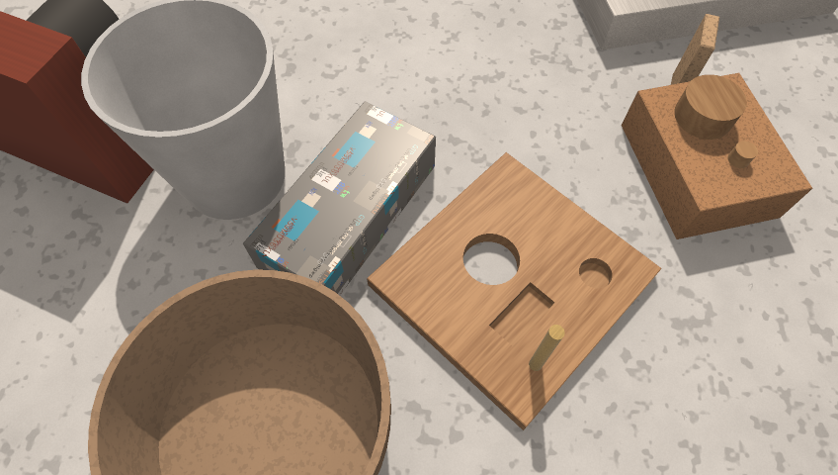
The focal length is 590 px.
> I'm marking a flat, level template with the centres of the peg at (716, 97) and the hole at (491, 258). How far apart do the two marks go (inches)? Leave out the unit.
6.0
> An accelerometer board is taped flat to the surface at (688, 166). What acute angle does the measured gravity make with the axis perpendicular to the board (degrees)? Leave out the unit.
0
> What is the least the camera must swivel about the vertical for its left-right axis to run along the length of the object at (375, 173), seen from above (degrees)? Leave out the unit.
58
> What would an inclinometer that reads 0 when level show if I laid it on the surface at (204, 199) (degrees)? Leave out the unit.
82
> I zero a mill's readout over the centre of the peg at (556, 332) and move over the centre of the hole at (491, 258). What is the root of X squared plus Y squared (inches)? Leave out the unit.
2.5
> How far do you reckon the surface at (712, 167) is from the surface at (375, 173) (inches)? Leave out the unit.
7.5
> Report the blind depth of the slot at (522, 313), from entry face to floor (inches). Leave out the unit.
0.2
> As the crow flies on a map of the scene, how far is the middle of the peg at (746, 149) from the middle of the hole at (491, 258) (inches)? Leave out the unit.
5.9
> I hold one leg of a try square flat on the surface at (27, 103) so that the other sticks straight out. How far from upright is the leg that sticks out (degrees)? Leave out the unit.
90
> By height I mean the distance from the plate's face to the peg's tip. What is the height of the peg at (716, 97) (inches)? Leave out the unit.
0.7
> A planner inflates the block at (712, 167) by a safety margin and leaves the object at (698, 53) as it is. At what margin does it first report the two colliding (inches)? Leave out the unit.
0.2
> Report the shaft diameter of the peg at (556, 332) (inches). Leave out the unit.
0.3
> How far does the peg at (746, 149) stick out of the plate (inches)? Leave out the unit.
0.4
